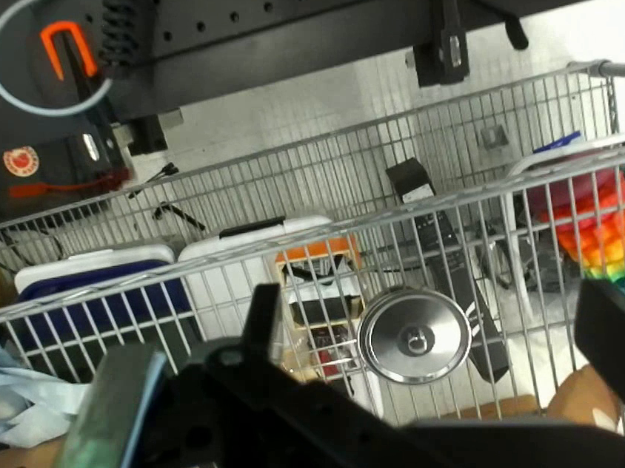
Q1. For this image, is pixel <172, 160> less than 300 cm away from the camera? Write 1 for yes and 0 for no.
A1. 1

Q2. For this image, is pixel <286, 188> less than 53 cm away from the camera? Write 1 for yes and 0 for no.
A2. 0

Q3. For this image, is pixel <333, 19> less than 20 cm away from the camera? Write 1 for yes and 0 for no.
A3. 0

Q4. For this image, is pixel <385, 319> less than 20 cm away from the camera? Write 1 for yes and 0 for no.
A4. 0

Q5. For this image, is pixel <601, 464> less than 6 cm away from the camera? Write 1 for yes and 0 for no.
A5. 0

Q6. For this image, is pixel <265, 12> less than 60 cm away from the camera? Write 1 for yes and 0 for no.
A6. 1

